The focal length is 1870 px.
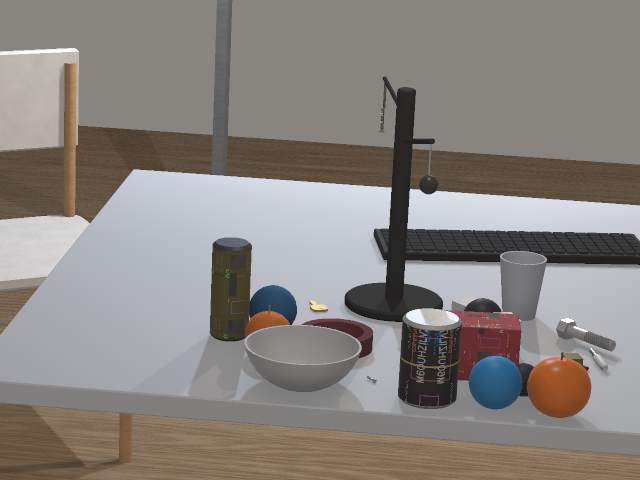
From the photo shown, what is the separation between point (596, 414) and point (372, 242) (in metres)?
0.756

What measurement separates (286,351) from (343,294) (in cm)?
32.5

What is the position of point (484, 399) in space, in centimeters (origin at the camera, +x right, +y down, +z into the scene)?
(20.4, 19.7, 230.9)

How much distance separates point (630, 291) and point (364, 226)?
49.1cm

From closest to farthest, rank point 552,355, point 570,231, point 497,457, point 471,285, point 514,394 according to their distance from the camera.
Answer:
point 514,394, point 552,355, point 471,285, point 570,231, point 497,457

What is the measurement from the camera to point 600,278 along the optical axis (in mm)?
2882

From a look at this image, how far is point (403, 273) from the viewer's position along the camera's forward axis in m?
2.684

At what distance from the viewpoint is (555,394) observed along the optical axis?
2.280 m

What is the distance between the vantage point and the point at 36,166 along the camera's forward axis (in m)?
6.541

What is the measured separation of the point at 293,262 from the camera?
2.887 meters

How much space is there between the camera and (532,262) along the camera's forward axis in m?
2.693

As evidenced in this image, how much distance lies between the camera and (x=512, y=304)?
266.2 cm

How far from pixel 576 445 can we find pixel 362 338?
0.349 metres

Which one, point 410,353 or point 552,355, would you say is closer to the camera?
point 410,353

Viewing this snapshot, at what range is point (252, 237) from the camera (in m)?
3.006

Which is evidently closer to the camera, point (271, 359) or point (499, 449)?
point (271, 359)

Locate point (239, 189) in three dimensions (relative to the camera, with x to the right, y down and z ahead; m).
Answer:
(-0.142, -0.089, 3.286)
